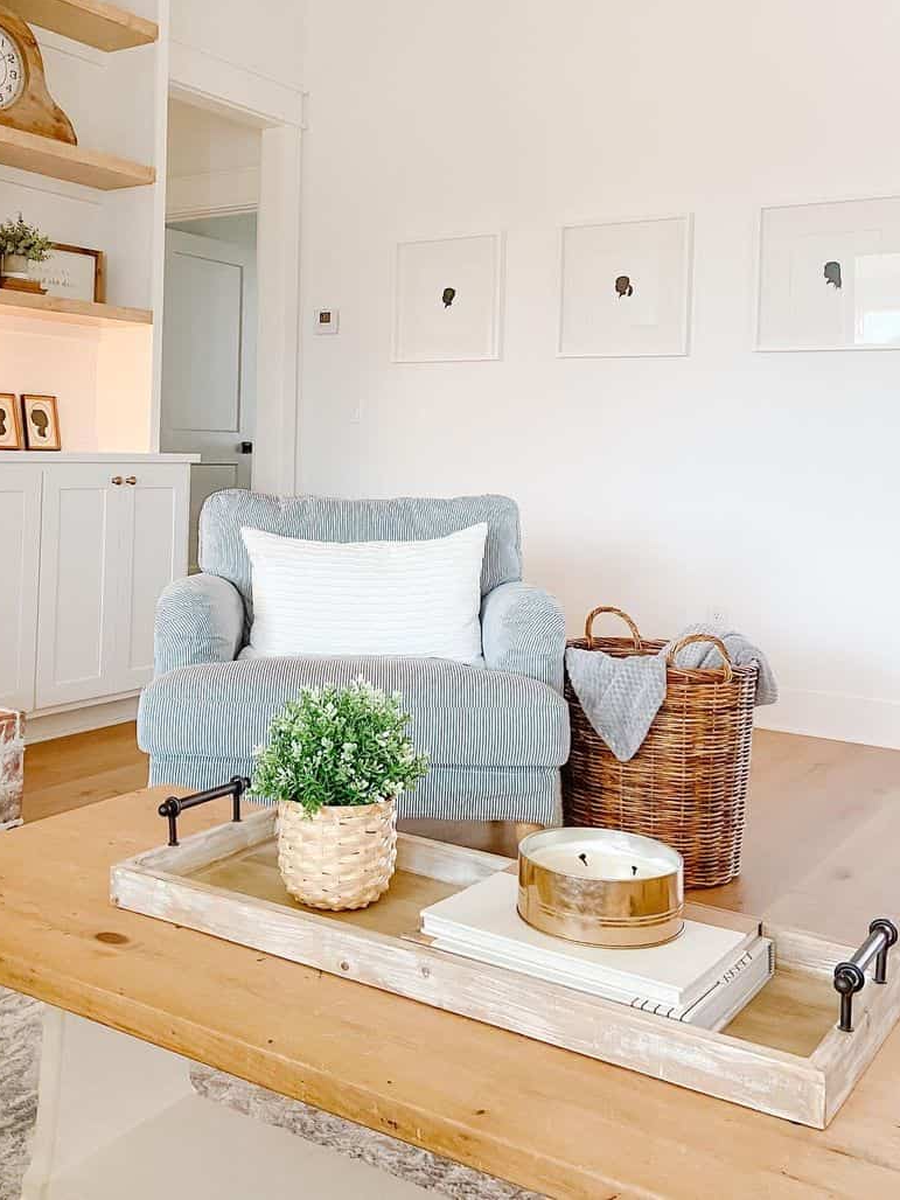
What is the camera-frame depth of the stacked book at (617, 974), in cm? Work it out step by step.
Edge pixels: (424, 910), (764, 985)
Real span across the view ≈ 32.5 cm
Apparent span = √((764 − 424)² + (985 − 910)²) = 348 px
Focal length ≈ 1290 px
Depth = focal length × real span ÷ apparent span = 1290 × 32.5 ÷ 348 = 120.5 cm
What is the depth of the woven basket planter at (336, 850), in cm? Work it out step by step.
Edge pixels: (277, 856), (397, 856)
Real span across the view ≈ 12.8 cm
Apparent span = 397 − 277 = 120 px
Depth = focal length × real span ÷ apparent span = 1290 × 12.8 ÷ 120 = 137.6 cm
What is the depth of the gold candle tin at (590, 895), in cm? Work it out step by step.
Edge pixels: (517, 887), (684, 887)
Real span across the view ≈ 16.1 cm
Apparent span = 684 − 517 = 167 px
Depth = focal length × real span ÷ apparent span = 1290 × 16.1 ÷ 167 = 124.4 cm
